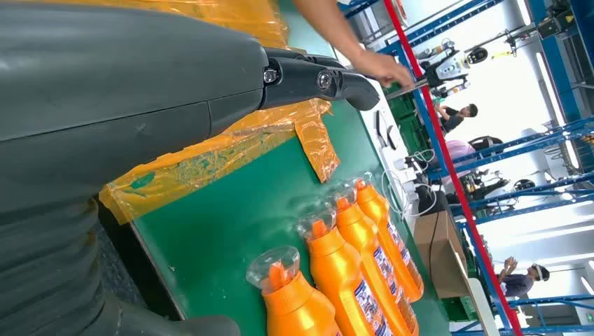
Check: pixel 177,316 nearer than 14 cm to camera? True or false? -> False.
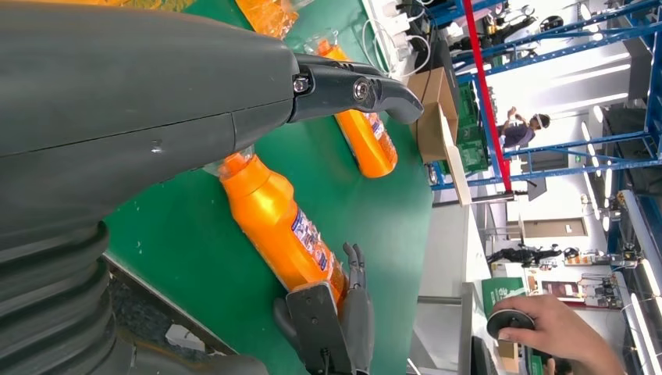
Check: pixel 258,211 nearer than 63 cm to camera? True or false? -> True.
